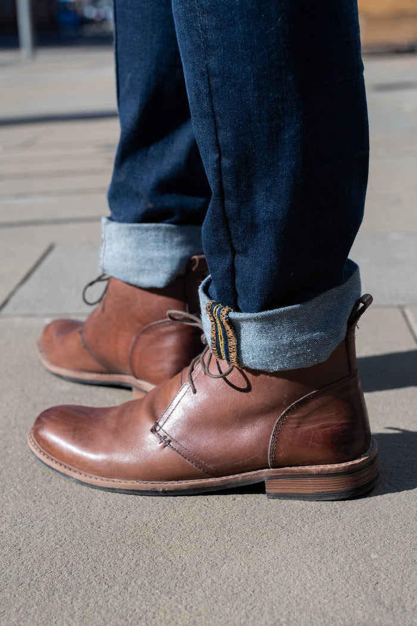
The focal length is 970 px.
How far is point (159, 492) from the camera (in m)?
0.878
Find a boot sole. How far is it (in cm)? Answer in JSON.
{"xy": [273, 479], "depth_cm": 86.3}
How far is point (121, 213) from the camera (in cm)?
101.6
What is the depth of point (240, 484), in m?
0.868
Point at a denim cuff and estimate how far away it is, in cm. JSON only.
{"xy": [282, 328], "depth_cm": 80.9}
